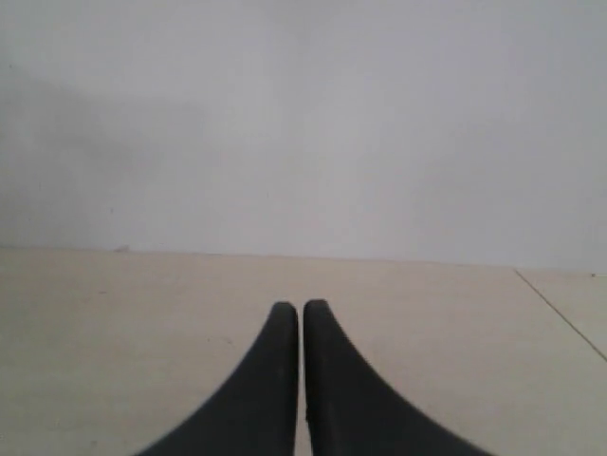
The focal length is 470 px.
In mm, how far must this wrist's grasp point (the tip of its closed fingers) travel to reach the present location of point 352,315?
474

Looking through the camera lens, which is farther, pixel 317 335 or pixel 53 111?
pixel 53 111

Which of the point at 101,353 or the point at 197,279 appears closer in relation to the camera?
the point at 101,353

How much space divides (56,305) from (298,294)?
0.294m

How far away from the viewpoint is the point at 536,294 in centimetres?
66.7

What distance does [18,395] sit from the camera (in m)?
0.413

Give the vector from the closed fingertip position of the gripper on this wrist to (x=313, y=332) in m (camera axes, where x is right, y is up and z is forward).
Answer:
(0.003, 0.006, -0.023)

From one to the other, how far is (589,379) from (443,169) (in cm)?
32.1

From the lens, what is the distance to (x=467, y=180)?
27.42 inches

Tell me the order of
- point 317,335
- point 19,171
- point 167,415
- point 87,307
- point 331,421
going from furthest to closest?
point 19,171
point 87,307
point 167,415
point 317,335
point 331,421

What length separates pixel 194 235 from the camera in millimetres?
719

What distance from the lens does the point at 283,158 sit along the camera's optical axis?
67.8 cm

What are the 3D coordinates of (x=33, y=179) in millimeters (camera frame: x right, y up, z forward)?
(-387, 43, 680)

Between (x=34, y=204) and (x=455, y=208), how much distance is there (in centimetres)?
62.7

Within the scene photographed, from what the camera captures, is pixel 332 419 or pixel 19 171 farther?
pixel 19 171

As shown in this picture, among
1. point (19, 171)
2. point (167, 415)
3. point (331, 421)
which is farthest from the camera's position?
point (19, 171)

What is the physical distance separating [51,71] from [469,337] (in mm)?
631

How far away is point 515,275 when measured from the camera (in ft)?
2.394

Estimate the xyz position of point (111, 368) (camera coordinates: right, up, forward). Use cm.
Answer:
(-18.6, -15.5, 45.9)

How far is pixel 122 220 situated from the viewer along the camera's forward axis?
27.82 inches

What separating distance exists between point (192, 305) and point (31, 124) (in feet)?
1.121

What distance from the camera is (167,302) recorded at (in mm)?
585

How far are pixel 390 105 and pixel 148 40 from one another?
13.22 inches

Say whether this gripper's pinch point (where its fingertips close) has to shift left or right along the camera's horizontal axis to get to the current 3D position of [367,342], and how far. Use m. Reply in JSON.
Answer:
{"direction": "right", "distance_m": 0.074}

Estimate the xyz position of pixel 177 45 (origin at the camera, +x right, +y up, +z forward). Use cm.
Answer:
(-16.4, 21.6, 62.1)

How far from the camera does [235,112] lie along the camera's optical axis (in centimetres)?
65.4

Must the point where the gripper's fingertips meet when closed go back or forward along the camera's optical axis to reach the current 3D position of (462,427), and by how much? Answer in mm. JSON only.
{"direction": "forward", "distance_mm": 294}
